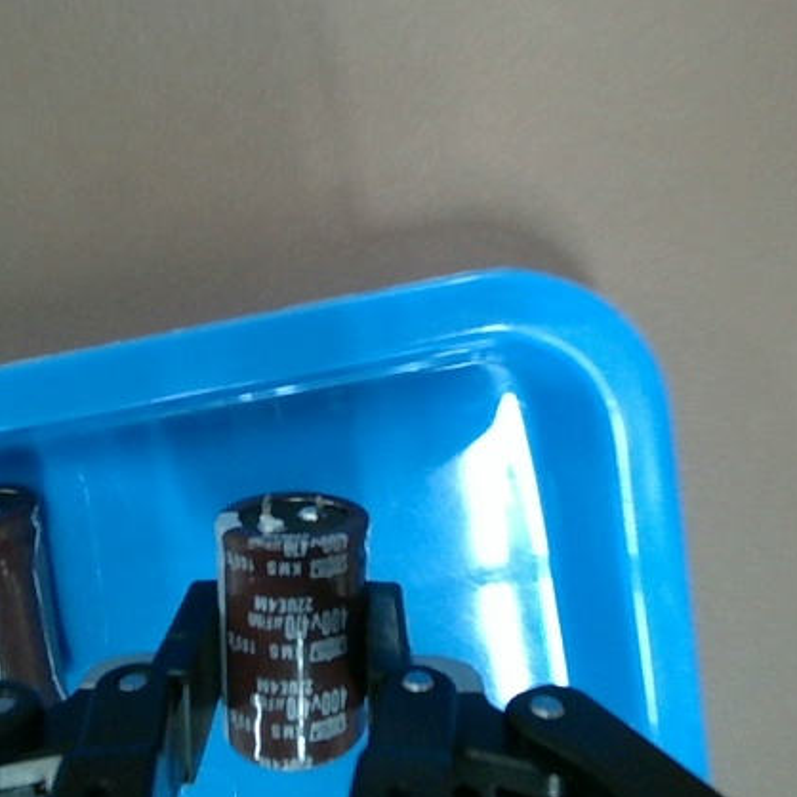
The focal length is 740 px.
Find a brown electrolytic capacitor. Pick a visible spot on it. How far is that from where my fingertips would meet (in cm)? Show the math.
Where the fingertips would meet: pixel (293, 651), depth ≈ 16.4 cm
Brown electrolytic capacitor: pixel (292, 632), depth ≈ 13.6 cm
Forward = object depth − fingertip depth = 13.6 − 16.4 = -2.8 cm
Right of the fingertips ≈ 0.2 cm
Down from the fingertips ≈ -1.4 cm
Distance = √(forward² + right² + down²) = √((-2.8)² + 0.2² + (-1.4)²) = 3.1 cm
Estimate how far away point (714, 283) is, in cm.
17.8
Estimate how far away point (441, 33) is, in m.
0.17
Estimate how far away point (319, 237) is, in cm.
18.0
